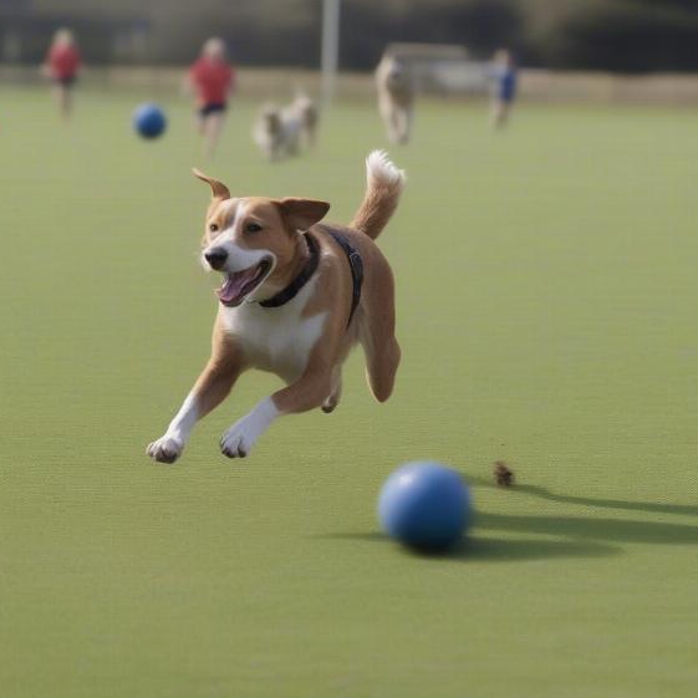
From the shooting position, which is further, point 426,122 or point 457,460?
point 426,122

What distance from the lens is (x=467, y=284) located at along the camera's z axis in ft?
47.1

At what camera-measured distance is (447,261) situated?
16.0 m

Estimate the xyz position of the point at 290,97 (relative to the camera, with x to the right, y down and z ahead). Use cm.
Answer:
(-187, -805, 6016)

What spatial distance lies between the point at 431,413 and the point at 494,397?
0.58m

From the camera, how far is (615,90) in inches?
2387

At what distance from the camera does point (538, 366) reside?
10.5m

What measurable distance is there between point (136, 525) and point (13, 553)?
1.79ft

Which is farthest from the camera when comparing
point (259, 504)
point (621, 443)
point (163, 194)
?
point (163, 194)

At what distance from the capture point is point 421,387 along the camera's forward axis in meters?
9.74

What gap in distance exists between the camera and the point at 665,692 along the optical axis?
475cm

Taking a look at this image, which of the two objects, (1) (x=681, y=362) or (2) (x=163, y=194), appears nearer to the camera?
(1) (x=681, y=362)

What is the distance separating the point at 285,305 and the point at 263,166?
68.2 feet

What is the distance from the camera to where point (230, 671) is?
16.0 ft

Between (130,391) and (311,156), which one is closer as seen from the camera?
(130,391)

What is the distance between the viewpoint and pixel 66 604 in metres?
5.52

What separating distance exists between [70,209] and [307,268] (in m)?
13.6

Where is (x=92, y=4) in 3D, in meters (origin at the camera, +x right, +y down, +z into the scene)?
(-9.69, -13.02, 70.93)

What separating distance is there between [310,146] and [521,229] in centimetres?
1436

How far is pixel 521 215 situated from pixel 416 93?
3949 cm

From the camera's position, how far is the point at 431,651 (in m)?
5.10

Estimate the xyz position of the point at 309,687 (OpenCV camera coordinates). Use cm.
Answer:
(-10, 86, 475)

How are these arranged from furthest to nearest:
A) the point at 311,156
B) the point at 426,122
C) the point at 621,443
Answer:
1. the point at 426,122
2. the point at 311,156
3. the point at 621,443
